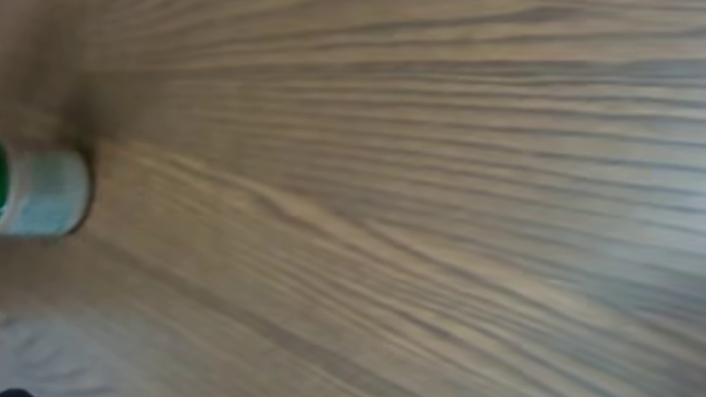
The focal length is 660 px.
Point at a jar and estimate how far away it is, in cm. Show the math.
Location: (1, 188)
Opposite edges: (5, 142), (5, 234)
Apparent size = 234 - 142 = 92 px
Real size ~ 5.9 cm
Depth = focal length * real size / apparent size = 660 * 5.9 / 92 = 42.3 cm
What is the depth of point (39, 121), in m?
0.510
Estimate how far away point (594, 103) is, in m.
0.283
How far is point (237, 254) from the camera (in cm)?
38.6
